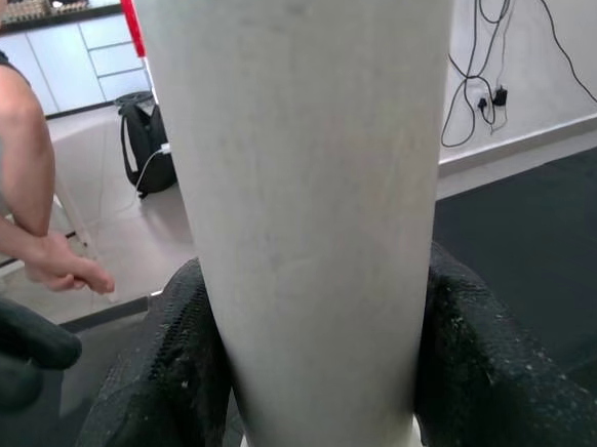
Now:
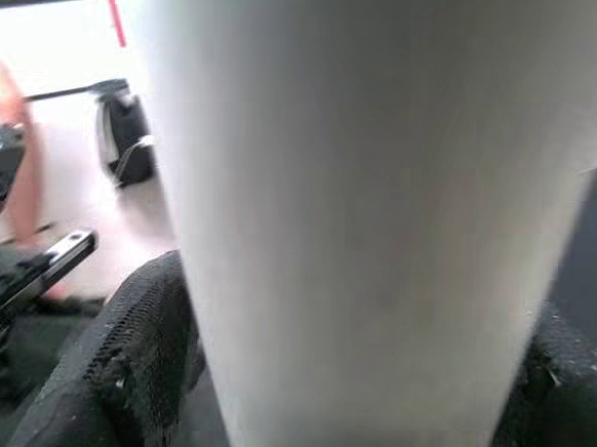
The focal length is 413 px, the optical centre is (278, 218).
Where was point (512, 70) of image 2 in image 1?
out of view
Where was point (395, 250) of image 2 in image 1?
out of view
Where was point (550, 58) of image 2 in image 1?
out of view
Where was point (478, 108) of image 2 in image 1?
out of view
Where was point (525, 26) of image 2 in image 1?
out of view
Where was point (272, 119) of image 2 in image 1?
out of view
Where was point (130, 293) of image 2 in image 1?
on the gripper
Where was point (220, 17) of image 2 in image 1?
out of view
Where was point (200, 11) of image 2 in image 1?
out of view
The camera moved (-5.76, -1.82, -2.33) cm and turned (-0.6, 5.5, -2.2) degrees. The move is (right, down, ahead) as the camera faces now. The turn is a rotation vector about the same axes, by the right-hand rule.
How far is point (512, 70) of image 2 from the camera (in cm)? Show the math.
Match in image 1: out of view, so can't triangulate
Estimated depth: about 4.0 cm
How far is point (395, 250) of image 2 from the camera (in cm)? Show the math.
Match in image 1: out of view, so can't triangulate
Estimated depth: about 4.9 cm
